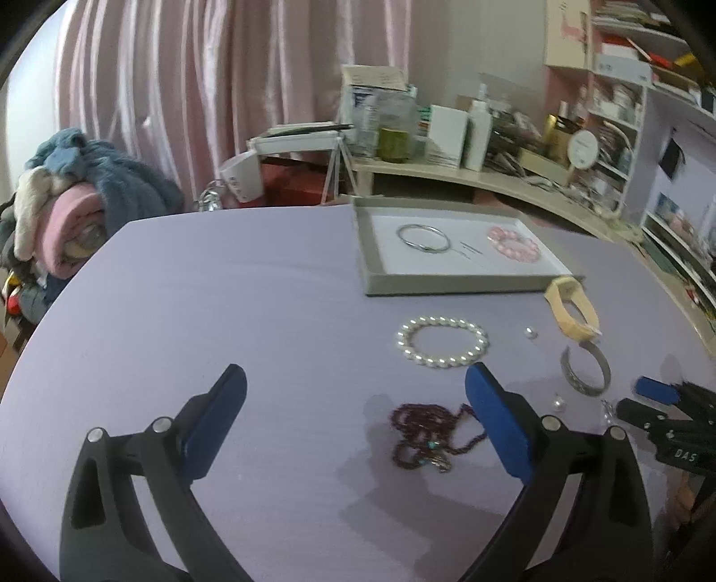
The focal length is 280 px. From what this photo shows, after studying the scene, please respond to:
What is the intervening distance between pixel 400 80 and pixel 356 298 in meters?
0.812

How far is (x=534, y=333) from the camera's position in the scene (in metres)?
0.226

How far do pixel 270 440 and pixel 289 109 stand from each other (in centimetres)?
100.2

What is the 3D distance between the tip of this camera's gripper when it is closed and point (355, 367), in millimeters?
76

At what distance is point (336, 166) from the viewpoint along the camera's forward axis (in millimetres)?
623

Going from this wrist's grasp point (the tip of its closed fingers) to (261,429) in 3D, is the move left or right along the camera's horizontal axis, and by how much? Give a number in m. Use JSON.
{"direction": "left", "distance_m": 0.063}

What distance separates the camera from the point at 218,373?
19.0 centimetres

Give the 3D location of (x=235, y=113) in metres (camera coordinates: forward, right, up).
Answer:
(0.758, -0.433, 0.638)

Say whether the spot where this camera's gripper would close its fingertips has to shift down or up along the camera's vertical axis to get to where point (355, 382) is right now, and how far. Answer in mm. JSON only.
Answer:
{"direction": "down", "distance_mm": 31}

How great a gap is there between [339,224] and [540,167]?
35.54 inches

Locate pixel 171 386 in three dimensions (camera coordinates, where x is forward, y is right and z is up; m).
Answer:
(0.173, -0.147, -0.075)

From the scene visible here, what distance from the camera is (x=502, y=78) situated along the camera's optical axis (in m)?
0.768

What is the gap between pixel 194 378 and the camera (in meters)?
0.183

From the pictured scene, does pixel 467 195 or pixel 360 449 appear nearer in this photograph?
pixel 360 449

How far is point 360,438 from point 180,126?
1143 millimetres

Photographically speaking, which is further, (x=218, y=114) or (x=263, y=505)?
(x=218, y=114)

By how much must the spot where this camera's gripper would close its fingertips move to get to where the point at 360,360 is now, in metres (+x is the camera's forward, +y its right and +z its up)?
(0.077, 0.003, -0.018)

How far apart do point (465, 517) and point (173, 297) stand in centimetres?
32.5

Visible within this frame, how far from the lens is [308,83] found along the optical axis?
0.747m

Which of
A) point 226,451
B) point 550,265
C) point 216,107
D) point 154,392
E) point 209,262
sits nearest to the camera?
point 226,451

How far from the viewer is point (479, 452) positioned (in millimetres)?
150

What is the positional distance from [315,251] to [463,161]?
2.293 ft

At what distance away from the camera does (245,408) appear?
17.0 cm

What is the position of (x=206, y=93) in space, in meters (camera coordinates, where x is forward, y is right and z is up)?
(0.670, -0.532, 0.701)

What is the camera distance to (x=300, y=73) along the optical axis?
28.07 inches

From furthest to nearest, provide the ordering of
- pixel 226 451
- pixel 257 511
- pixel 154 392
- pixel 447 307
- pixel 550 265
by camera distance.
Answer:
pixel 550 265
pixel 447 307
pixel 154 392
pixel 226 451
pixel 257 511
